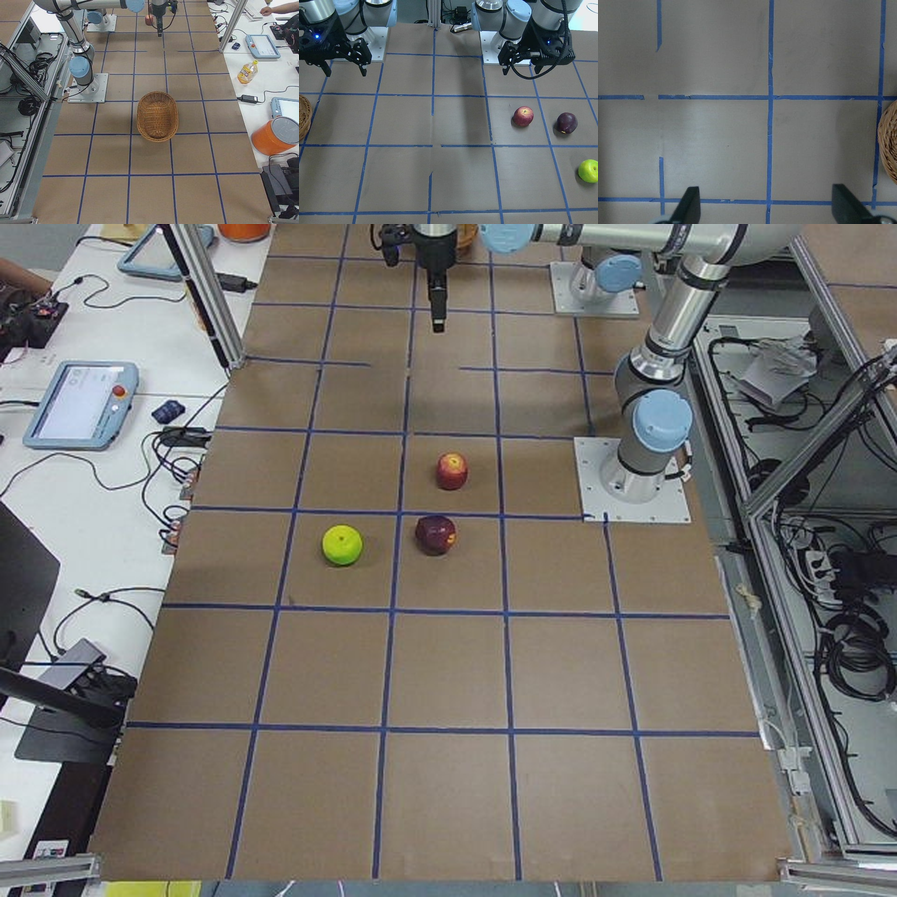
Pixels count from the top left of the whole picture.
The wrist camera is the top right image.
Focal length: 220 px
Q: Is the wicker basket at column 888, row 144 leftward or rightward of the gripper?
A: Right, no doubt.
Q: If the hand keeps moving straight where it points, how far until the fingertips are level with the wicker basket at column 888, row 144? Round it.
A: Looks like 25 centimeters.
